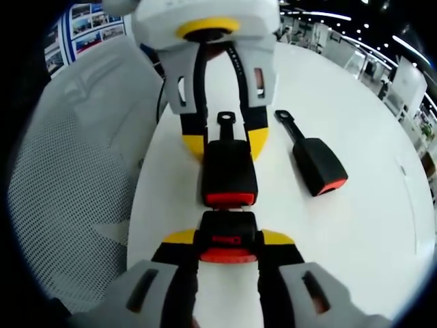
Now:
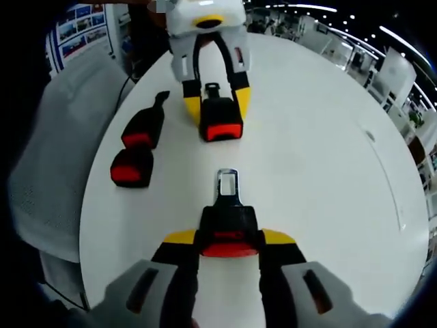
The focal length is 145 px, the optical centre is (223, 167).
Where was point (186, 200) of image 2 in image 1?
hidden
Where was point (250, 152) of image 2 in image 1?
[341, 208]
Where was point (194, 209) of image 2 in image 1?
hidden
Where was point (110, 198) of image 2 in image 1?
hidden
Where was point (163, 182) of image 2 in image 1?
hidden
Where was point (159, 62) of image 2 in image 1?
hidden
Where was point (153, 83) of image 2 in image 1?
hidden
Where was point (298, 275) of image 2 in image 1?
on the gripper
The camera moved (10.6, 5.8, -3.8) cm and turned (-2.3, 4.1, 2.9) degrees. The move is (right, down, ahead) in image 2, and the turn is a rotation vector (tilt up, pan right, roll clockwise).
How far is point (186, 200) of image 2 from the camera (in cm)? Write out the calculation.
Match in image 1: hidden, so can't triangulate
Depth by eye ~ 14.8 cm
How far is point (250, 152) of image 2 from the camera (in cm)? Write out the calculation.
Match in image 1: (341, 208)
Lens distortion: too large to triangulate
Depth by eye ~ 18.1 cm
